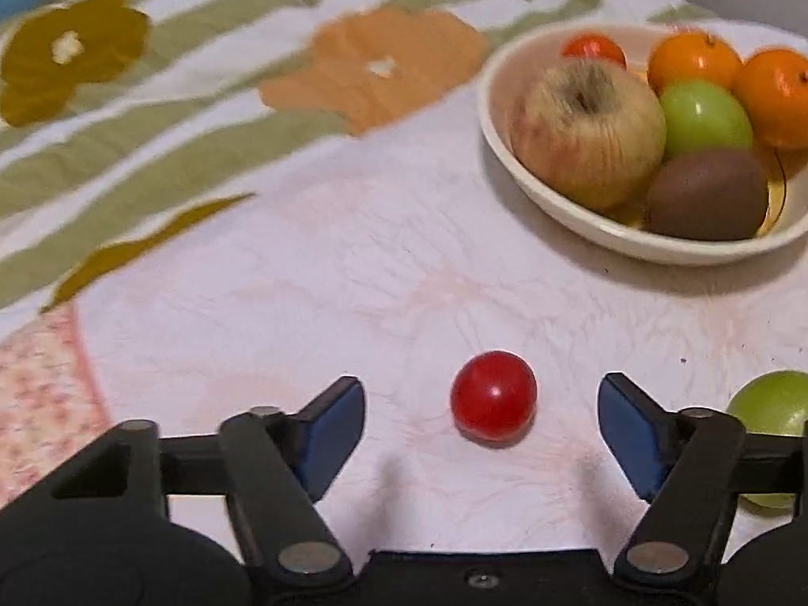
Q: If the photo were rotated 180 degrees, which side of the green apple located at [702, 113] would the glossy red tomato located at [496, 388] be on, left or right? Return JSON.
A: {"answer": "right"}
Q: If you numbered the glossy red tomato located at [496, 388] and the green apple from right to left, which would get number 1: the glossy red tomato located at [496, 388] or the green apple? Return JSON.
A: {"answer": "the green apple"}
